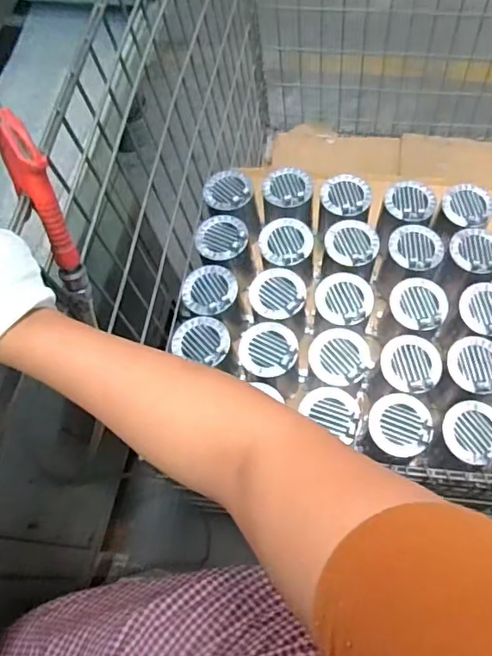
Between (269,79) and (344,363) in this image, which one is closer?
(344,363)

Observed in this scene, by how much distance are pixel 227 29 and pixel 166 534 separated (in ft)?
3.488

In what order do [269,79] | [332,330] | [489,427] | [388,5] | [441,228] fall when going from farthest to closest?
[269,79], [388,5], [441,228], [332,330], [489,427]

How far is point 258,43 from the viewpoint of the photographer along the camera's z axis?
4.043ft

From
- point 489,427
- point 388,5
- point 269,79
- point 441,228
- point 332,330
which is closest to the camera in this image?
point 489,427

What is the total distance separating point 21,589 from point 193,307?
0.526 m

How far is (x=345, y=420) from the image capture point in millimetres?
718

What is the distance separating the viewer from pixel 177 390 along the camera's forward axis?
0.360 meters

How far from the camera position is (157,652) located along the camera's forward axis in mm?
477

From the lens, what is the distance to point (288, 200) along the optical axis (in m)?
0.867

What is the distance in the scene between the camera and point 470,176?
129.3 centimetres

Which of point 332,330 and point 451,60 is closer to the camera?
point 332,330

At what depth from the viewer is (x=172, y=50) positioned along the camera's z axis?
30.10 inches

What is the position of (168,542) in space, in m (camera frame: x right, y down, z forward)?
(-0.171, 0.490, 1.226)

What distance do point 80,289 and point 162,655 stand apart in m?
0.339

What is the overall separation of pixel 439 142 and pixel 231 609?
126.7cm

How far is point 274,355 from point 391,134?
93.4 centimetres

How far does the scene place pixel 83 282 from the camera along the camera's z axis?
1.702 feet

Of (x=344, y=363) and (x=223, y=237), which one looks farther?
(x=223, y=237)

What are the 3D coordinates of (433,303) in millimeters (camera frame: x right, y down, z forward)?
(286, -38, 775)

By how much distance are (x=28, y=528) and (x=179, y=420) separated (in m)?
0.655

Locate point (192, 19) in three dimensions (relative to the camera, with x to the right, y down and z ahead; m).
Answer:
(-0.078, -0.473, 0.822)

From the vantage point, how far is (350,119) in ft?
4.646
